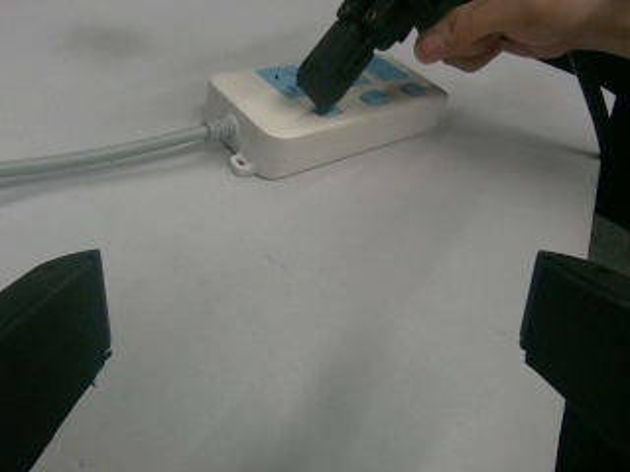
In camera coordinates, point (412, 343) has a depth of 18.8 cm.
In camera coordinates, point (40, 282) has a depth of 6.9 cm.
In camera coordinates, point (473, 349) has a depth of 19.5 cm.
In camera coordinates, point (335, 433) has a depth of 15.1 cm.
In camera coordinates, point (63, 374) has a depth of 6.9 cm.
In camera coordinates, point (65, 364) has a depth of 7.0 cm.
